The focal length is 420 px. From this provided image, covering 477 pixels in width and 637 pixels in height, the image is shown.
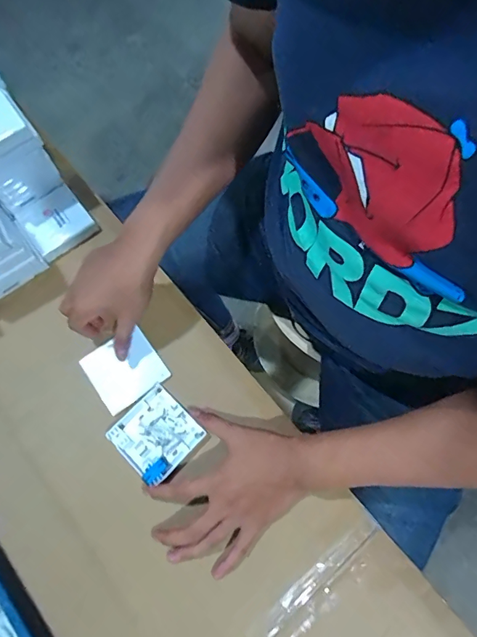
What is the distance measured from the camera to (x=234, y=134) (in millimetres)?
450

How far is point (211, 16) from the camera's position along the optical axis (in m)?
2.16

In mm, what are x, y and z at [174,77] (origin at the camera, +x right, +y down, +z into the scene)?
(-283, -1057, 1857)

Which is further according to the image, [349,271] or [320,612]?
[320,612]

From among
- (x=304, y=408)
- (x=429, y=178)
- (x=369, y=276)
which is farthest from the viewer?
(x=304, y=408)

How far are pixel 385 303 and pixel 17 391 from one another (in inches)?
19.06

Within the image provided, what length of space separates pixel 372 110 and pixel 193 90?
1918 millimetres

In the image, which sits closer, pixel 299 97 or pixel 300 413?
pixel 299 97

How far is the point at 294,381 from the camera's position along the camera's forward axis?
3.021 ft

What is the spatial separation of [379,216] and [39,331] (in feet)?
1.60

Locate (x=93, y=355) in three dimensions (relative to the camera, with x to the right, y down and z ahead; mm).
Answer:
(-186, 48, 544)

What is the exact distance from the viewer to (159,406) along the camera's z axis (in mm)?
516

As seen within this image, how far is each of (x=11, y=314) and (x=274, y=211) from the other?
388 millimetres

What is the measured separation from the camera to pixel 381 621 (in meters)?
0.45

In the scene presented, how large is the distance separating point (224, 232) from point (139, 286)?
0.15 meters

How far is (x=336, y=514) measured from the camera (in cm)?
48.9

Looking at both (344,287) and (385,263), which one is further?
(344,287)

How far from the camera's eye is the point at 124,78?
6.458 feet

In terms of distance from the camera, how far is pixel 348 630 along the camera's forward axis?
44.9 centimetres

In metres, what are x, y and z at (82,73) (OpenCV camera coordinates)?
(-0.705, -1.103, 1.909)

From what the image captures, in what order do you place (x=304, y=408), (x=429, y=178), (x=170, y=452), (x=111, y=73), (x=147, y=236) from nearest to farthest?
(x=429, y=178)
(x=147, y=236)
(x=170, y=452)
(x=304, y=408)
(x=111, y=73)

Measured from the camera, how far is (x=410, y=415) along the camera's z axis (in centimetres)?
39.5

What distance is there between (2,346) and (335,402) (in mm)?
453
